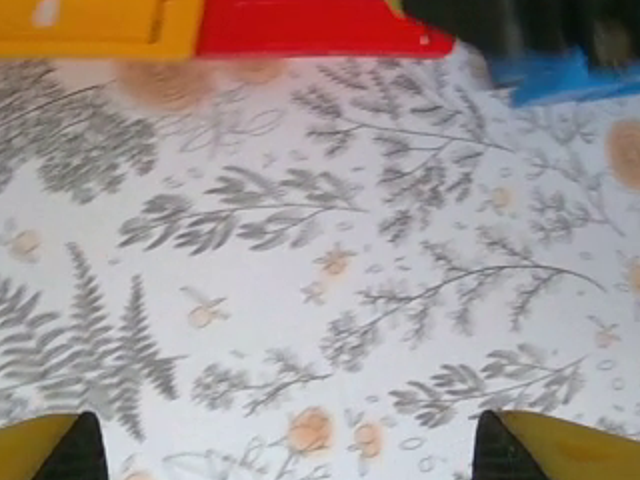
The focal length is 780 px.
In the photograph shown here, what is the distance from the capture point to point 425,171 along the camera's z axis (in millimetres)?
367

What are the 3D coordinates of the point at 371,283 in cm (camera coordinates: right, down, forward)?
(2.2, 1.8, 34.8)

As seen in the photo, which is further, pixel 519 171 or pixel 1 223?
pixel 519 171

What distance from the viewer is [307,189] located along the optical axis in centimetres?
33.9

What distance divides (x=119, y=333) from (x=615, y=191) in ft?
0.880

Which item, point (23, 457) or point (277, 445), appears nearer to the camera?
point (23, 457)

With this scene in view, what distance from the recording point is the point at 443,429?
0.355 m

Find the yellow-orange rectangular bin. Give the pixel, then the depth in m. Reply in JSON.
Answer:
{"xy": [11, 27], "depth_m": 0.256}

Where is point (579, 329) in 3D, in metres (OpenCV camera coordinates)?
(0.126, 0.043, 0.395)

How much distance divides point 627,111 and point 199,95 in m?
0.243

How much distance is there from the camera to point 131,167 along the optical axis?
12.06 inches

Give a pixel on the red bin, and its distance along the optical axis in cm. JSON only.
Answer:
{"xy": [317, 27], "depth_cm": 30.7}

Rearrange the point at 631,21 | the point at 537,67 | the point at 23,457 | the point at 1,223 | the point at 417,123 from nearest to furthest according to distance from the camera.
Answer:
the point at 23,457 → the point at 631,21 → the point at 1,223 → the point at 537,67 → the point at 417,123

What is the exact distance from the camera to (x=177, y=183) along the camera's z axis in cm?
31.4

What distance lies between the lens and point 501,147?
388 mm

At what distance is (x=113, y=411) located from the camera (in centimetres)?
29.4

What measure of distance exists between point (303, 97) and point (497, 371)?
0.506 ft

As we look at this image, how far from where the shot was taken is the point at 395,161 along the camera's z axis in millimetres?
361

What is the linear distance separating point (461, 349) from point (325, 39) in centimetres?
15.3
